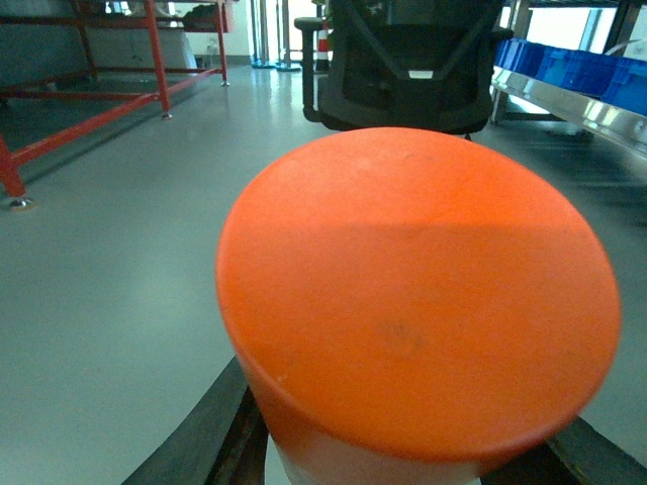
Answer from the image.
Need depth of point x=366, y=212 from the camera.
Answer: 72 millimetres
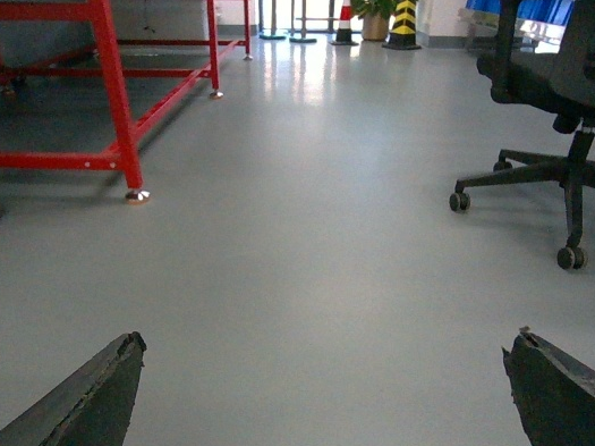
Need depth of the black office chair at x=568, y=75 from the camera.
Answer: 1085 millimetres
